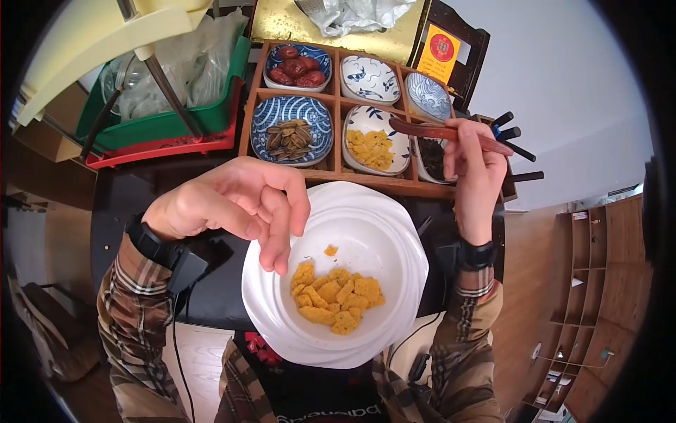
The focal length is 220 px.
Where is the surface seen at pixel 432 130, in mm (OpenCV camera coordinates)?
(115, -89, 209)

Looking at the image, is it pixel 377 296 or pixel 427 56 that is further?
pixel 427 56

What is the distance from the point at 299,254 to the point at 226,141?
16.7 centimetres

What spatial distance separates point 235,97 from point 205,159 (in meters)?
0.10

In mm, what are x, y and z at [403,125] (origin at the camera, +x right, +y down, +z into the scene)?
(87, -100, 228)

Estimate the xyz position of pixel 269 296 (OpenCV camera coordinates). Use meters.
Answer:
(-0.061, 0.086, 0.202)

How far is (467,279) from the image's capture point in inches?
9.55

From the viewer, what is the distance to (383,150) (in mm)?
287

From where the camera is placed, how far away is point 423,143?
11.69 inches

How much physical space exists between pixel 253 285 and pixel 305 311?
6.9 cm

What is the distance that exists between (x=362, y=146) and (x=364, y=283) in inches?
6.95

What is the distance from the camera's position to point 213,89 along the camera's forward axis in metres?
0.20

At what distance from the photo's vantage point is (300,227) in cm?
16.2

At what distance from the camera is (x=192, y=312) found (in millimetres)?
234

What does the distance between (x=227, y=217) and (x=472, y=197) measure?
0.23m

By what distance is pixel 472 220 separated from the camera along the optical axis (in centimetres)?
21.2

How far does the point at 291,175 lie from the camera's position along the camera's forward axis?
0.553 feet

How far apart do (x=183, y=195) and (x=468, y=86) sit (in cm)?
55.9

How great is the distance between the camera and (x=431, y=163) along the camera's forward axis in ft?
0.96
